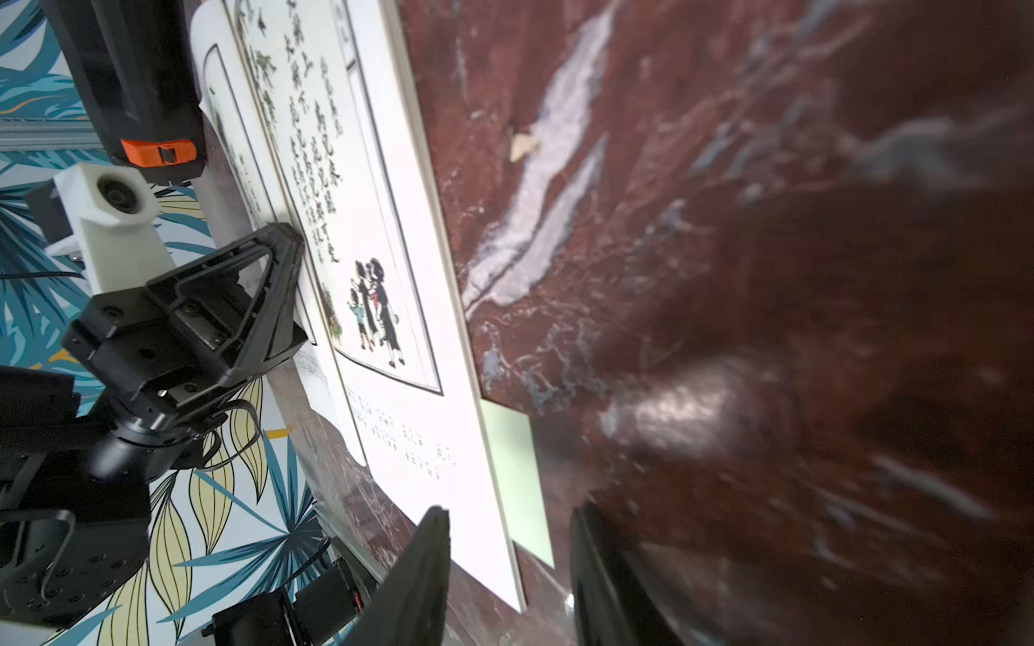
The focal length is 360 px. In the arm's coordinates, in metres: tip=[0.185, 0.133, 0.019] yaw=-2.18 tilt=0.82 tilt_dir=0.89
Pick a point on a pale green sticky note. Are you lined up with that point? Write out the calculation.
Pale green sticky note: at (517, 481)
Where the gripper would land if lowered straight down: (548, 491)
Offset right in the image ~ -0.013 m
Offset up in the image ~ -0.006 m (measured parallel to the ground, though from here the point appears above the landing spot)
Image right, in the arm's axes = (cos(yaw), sin(yaw)) = (cos(-2.18), sin(-2.18)) = (-0.572, -0.820)
Image up, in the arm's axes = (-sin(yaw), cos(yaw)) = (0.820, -0.572)
Move = offset right * image right + offset up * image up = -0.013 * (-0.572, -0.820) + (-0.006) * (0.820, -0.572) = (0.003, 0.014) m
Goal = tip + move = (0.185, 0.133) + (0.003, 0.014) = (0.188, 0.147) m
Length of the move = sqrt(0.003**2 + 0.014**2) = 0.014 m
Lined up (within 0.02 m)? 0.014 < 0.02, so yes
